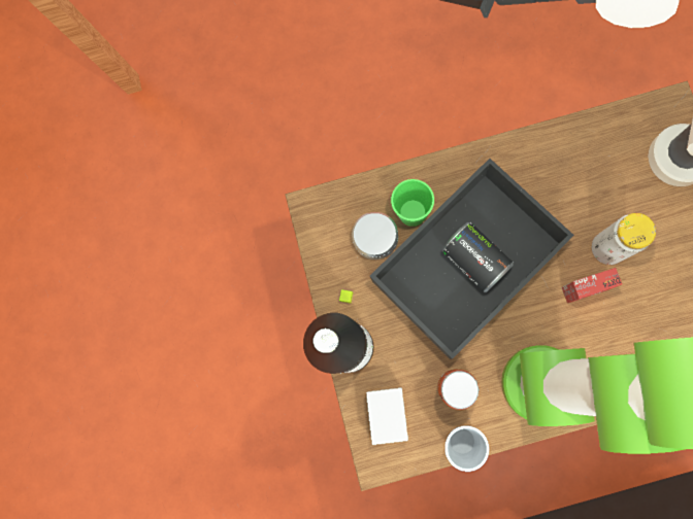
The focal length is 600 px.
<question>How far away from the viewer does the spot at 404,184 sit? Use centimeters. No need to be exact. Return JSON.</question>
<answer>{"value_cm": 106}</answer>
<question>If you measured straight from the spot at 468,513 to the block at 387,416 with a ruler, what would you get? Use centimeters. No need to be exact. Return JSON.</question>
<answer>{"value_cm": 80}</answer>
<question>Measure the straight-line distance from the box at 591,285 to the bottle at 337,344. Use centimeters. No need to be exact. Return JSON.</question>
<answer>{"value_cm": 47}</answer>
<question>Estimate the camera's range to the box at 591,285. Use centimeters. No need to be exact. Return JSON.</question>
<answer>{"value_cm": 99}</answer>
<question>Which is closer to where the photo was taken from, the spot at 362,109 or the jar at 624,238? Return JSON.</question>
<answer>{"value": "jar at 624,238"}</answer>
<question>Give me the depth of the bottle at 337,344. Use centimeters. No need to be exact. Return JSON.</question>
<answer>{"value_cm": 81}</answer>
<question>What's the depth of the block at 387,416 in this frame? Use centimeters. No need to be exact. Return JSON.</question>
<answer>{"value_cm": 103}</answer>
